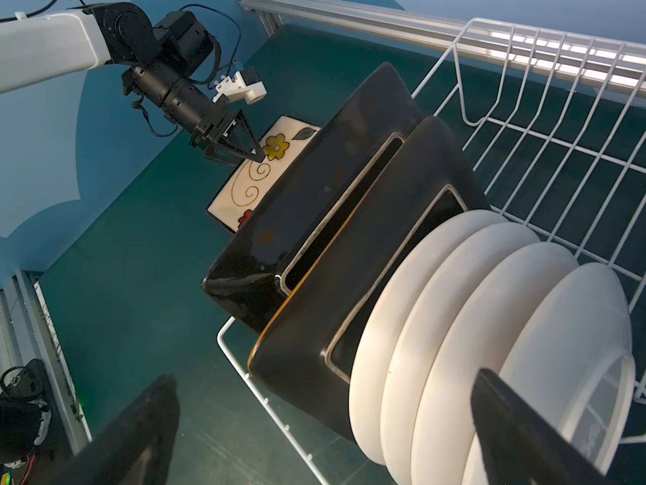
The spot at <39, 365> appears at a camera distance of 0.515 m.
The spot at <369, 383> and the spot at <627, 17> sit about 0.437 m from each other.
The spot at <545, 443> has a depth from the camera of 0.069 m.
